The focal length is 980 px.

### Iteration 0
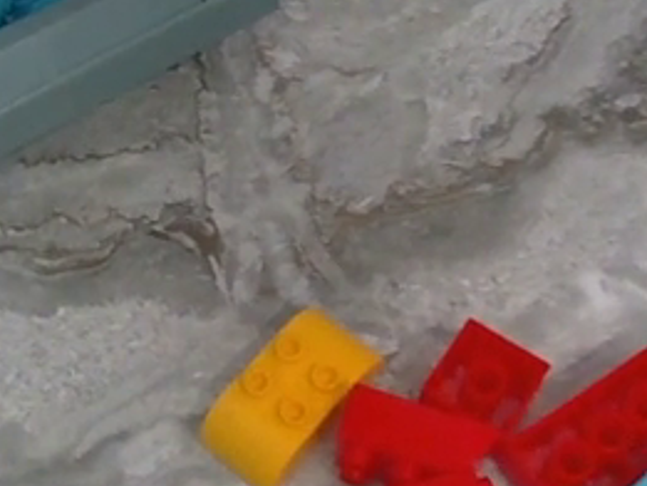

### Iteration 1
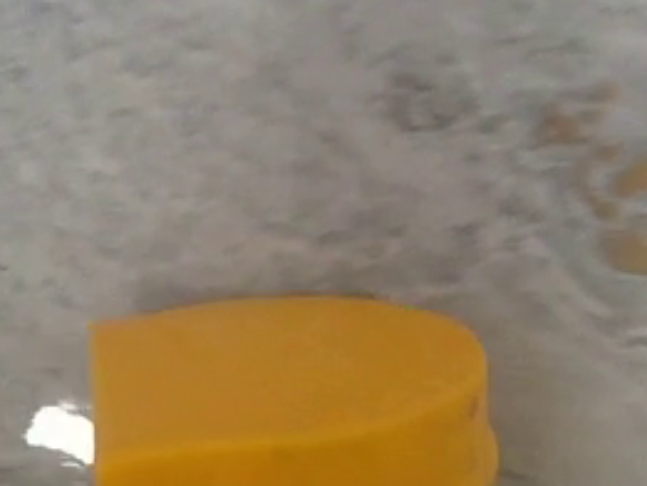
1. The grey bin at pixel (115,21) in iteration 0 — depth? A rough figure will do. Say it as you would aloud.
thirty-six centimetres

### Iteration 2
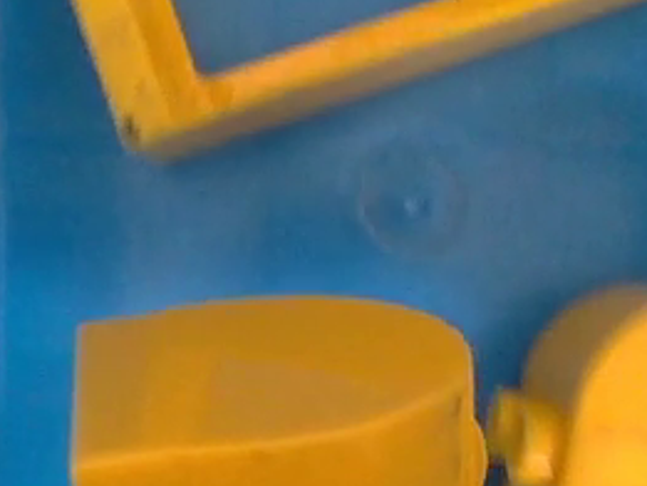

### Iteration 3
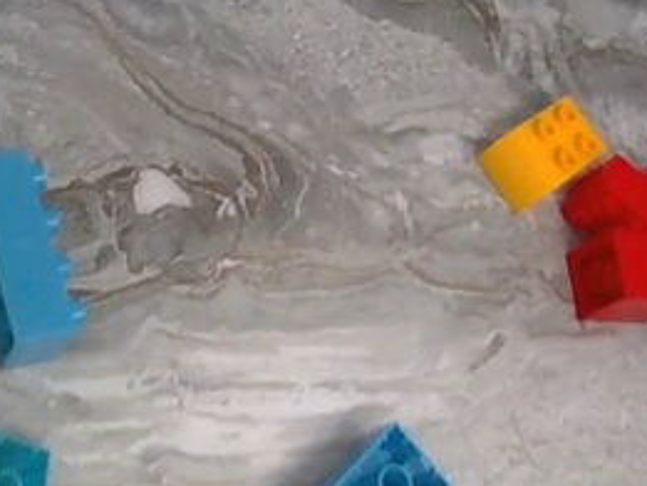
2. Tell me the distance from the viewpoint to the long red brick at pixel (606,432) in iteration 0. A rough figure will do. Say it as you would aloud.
thirty-one centimetres
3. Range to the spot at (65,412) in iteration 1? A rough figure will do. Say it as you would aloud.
ten centimetres
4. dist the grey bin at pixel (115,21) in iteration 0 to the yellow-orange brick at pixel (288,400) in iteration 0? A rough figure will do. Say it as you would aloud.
fifteen centimetres
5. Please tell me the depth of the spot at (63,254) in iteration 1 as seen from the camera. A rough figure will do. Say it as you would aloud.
nine centimetres
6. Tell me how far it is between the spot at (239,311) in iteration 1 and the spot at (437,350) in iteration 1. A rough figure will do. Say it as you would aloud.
two centimetres
